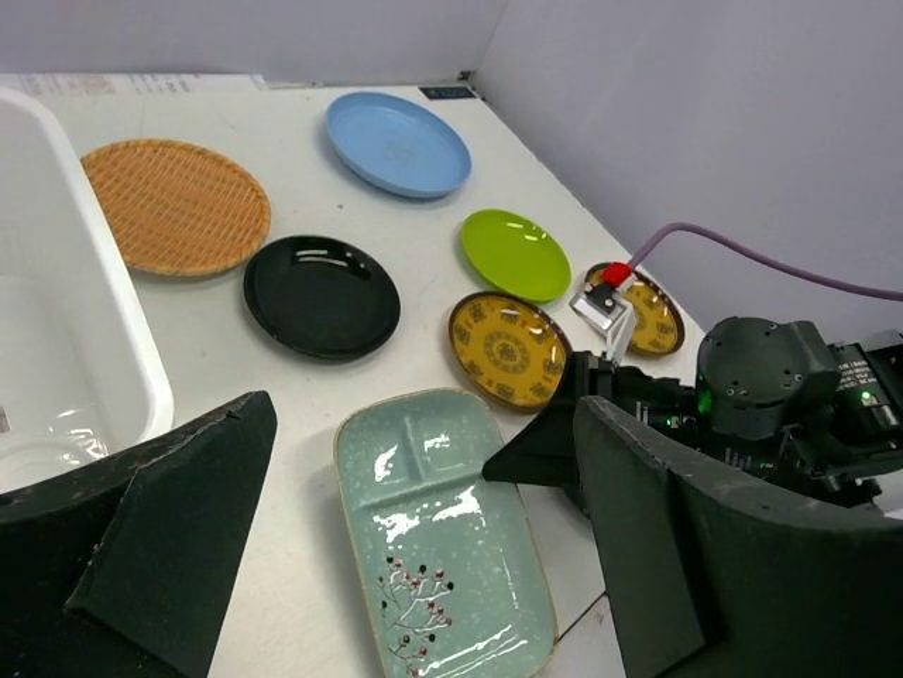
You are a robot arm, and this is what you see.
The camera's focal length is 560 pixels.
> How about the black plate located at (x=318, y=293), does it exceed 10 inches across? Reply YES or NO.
NO
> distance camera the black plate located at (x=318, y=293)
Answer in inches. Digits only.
21.3
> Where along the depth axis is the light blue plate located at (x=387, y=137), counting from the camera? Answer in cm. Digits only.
74.5
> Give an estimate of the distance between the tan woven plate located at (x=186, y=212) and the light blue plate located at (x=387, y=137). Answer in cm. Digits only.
31.3
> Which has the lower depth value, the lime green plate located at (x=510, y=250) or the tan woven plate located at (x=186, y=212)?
tan woven plate
